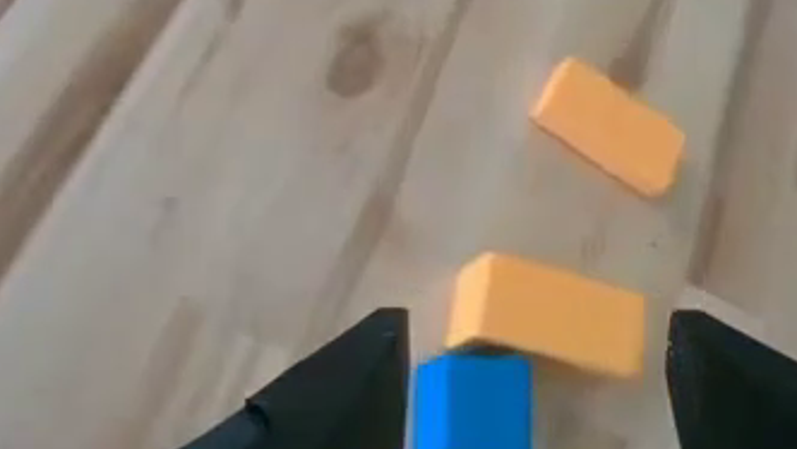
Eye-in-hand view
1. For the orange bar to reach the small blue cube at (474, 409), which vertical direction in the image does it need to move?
Down
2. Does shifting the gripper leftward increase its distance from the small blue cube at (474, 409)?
No
